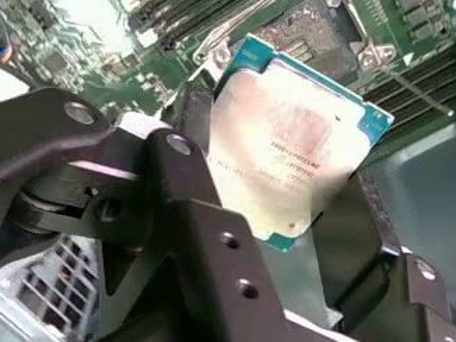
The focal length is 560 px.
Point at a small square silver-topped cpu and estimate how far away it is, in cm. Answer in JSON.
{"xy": [294, 144], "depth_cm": 14.8}
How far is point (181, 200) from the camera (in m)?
0.096
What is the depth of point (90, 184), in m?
0.106
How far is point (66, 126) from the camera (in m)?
0.104
